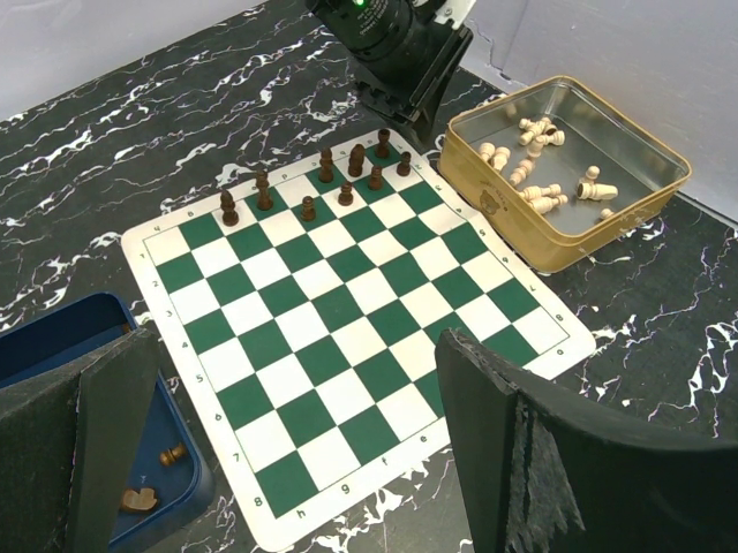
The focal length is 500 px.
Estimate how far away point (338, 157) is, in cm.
56.8
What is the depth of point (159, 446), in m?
0.390
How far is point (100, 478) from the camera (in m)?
0.110
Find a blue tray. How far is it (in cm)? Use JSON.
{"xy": [55, 339], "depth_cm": 41.6}
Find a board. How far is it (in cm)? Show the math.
Pixel: (303, 310)
Endpoints: (191, 399), (481, 215)
Size in the image = √((481 - 191)² + (399 - 215)²) = 343 px
Real size ≈ 33.6 cm
Distance = focal length × real size / size in the image = 500 × 33.6 / 343 = 49.0 cm
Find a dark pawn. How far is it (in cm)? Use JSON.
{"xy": [406, 156], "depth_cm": 53.4}
